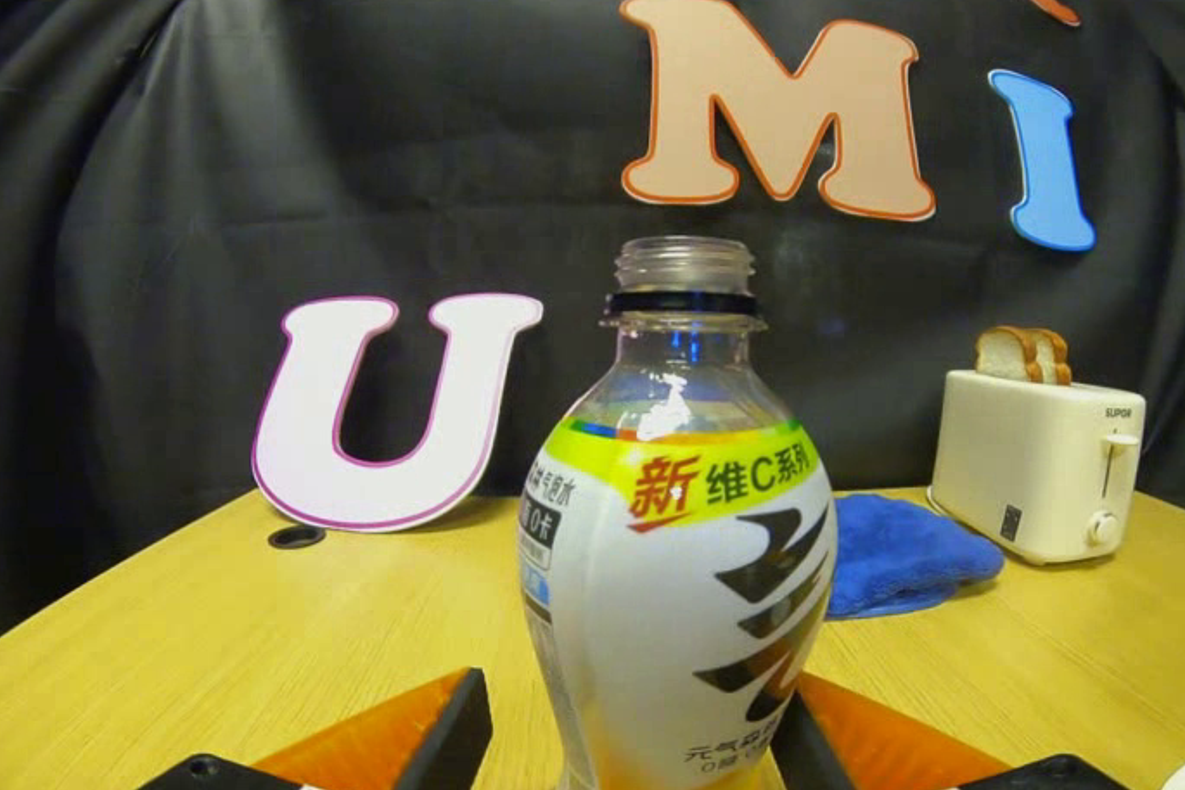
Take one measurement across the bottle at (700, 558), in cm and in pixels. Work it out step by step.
True span ≈ 5.6 cm
Endpoints: (520, 583), (834, 541)
Span in the image = √((834 - 520)² + (583 - 541)²) = 317 px
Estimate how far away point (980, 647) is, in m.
0.26
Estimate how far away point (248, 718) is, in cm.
18.6
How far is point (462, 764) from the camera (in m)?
0.11
